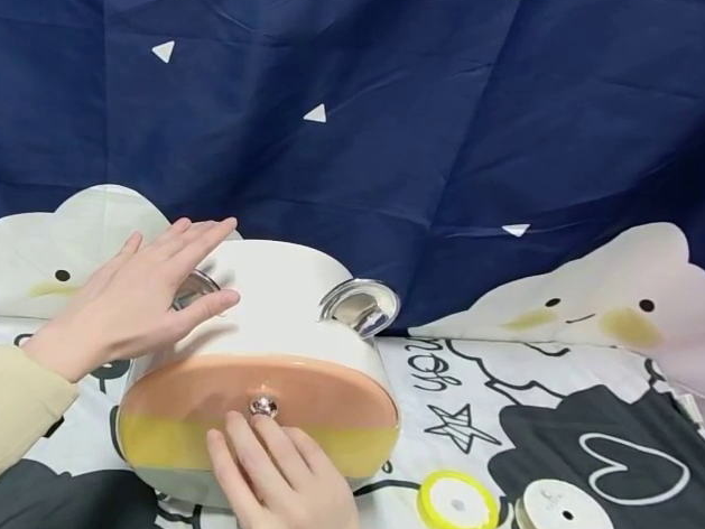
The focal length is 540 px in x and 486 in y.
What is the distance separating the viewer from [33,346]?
0.302 metres

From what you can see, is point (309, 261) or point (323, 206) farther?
point (323, 206)

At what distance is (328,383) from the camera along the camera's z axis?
1.304ft

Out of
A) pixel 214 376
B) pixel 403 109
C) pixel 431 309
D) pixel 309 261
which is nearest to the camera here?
pixel 214 376

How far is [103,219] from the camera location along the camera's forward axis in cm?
57.4

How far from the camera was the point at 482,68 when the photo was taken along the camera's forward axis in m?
0.563

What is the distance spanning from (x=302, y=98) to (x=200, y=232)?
0.228m

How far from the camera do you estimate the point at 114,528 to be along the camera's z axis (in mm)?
488

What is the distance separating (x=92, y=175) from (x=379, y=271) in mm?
364

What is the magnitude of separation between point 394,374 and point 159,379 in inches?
16.23

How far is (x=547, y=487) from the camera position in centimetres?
60.9

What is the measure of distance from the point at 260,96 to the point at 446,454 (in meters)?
0.482

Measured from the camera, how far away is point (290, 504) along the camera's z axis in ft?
1.064

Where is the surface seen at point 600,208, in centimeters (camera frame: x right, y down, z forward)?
(25.3, -6.6, 63.3)

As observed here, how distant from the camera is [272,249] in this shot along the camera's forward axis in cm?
51.5

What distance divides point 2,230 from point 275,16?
411 mm

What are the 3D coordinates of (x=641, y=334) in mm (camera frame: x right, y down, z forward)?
(376, 103, 826)

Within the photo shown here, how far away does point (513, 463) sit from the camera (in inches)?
25.87

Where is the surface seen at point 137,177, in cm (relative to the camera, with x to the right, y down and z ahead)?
(-23.4, -10.8, 55.5)

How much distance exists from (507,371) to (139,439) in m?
0.519

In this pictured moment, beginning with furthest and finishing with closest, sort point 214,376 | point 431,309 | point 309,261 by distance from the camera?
1. point 431,309
2. point 309,261
3. point 214,376

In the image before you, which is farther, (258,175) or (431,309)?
(431,309)
